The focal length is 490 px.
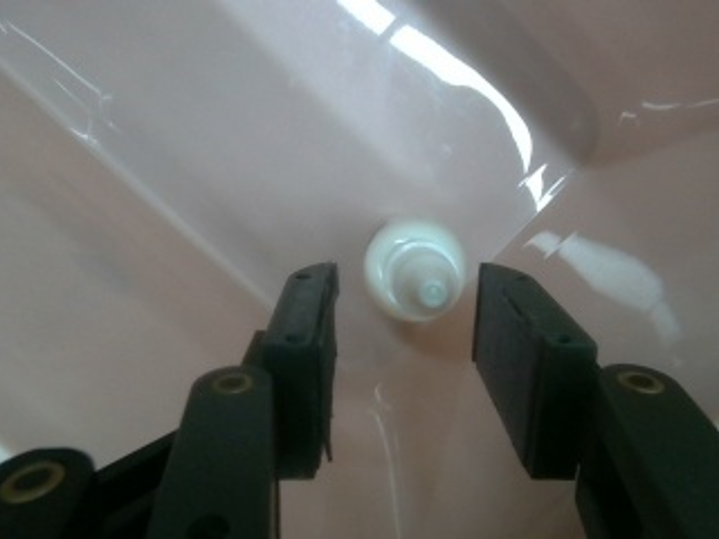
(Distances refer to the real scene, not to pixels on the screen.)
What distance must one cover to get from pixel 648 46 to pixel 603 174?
0.153ft

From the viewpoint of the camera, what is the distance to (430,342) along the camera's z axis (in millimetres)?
191

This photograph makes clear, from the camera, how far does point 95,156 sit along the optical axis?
18.2cm

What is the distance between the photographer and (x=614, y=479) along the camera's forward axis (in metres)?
0.06

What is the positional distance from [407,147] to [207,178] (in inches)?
3.01

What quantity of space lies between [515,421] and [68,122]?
0.19 metres

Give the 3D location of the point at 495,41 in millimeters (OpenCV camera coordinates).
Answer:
(49, -83, 177)

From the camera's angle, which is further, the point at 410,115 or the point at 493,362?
the point at 410,115

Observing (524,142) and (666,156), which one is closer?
(666,156)

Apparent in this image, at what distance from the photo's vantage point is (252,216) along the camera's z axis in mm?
187

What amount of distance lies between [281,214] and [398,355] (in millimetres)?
73

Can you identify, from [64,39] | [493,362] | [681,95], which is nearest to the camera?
[493,362]

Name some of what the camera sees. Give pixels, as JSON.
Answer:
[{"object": "small white capped bottle", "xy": [416, 270]}]

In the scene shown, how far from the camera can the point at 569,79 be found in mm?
177

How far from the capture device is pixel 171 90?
0.588 feet

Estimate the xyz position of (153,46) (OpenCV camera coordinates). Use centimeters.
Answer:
(-7.5, -8.1, 17.6)

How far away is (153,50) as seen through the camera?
177 millimetres

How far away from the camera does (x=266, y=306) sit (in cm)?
19.3
